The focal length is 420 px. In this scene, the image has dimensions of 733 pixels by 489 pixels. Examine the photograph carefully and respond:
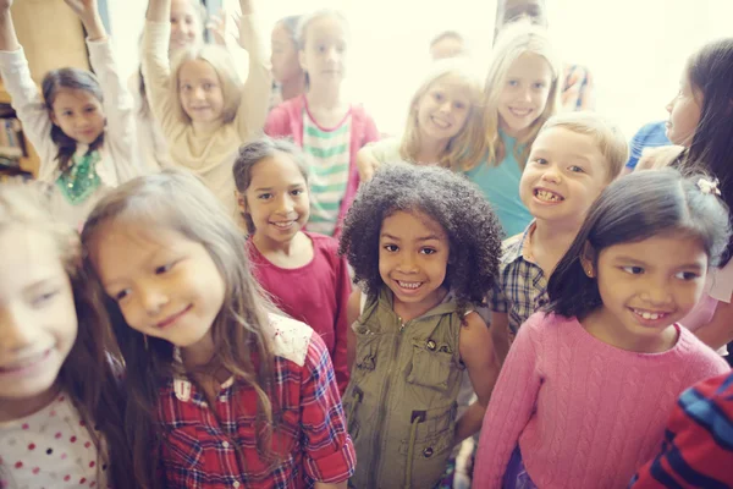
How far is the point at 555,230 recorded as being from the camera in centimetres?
103

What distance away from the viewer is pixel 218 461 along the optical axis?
2.45 ft

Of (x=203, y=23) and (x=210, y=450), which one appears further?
(x=203, y=23)

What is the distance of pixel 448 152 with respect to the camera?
1.43 metres

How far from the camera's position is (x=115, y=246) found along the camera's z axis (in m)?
0.61

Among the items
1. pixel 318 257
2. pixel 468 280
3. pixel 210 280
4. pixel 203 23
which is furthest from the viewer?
pixel 203 23

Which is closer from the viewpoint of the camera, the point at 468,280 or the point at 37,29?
the point at 468,280

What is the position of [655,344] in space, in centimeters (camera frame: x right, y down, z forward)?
(50, 17, 73)

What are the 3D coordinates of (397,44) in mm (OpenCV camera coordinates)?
(153, -979, 2053)

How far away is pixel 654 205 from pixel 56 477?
1.04m

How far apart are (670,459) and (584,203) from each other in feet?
1.82

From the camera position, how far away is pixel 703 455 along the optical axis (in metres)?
0.50

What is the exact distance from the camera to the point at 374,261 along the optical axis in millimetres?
1028

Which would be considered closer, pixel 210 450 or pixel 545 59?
pixel 210 450

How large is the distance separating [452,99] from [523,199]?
1.68ft

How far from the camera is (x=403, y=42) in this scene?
205cm

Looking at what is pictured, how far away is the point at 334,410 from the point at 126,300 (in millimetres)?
411

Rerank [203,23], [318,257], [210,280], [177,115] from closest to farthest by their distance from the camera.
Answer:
[210,280] < [318,257] < [177,115] < [203,23]

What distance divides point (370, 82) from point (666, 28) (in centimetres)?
129

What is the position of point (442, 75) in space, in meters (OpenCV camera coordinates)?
(0.25, -0.55, 1.37)

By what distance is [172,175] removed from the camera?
71 cm

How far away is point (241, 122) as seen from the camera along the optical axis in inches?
61.2

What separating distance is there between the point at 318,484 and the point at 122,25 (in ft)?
5.69
